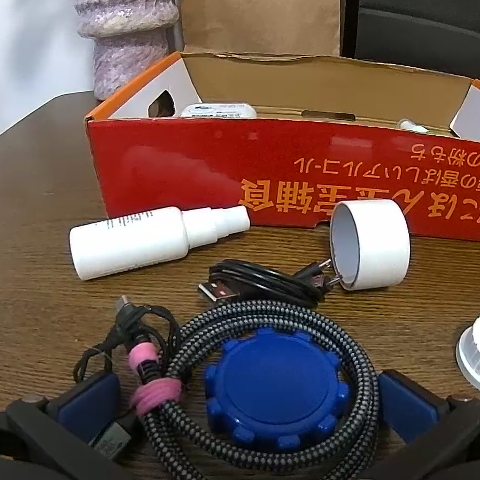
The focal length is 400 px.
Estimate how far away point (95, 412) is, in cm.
11.4
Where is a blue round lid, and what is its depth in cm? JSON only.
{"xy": [273, 387], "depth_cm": 13.7}
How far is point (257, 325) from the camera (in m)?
0.16
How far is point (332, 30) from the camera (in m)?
0.42
